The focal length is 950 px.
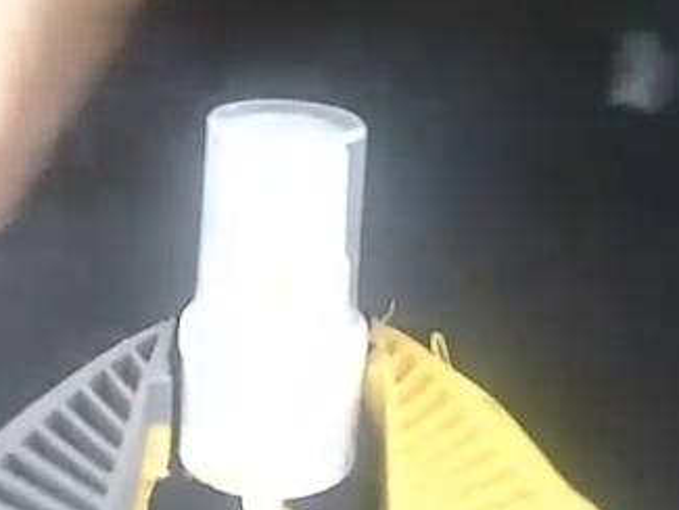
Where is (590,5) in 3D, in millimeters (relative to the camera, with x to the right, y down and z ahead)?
(44, -44, 168)

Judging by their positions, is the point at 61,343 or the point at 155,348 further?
the point at 61,343

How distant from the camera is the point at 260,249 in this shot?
115 mm

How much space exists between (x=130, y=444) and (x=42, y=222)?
0.089 metres

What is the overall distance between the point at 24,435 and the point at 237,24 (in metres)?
0.092

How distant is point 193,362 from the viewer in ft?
0.399

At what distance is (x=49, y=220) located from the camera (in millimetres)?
185

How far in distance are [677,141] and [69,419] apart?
11.9cm

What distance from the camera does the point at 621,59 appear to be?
17.1 cm

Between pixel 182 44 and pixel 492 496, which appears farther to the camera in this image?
pixel 182 44

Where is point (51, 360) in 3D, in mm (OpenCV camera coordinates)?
(-59, 22, 194)

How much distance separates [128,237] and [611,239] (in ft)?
0.304

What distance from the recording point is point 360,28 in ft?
0.562

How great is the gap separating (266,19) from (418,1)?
0.028 metres

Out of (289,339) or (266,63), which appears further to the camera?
(266,63)

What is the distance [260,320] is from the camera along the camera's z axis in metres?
0.117

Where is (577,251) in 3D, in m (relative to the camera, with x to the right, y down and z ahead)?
(0.045, -0.001, 0.182)

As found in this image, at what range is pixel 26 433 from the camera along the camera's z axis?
106mm

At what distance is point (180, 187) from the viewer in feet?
0.596

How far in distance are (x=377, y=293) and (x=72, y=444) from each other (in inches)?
3.50

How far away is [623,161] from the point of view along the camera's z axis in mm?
176
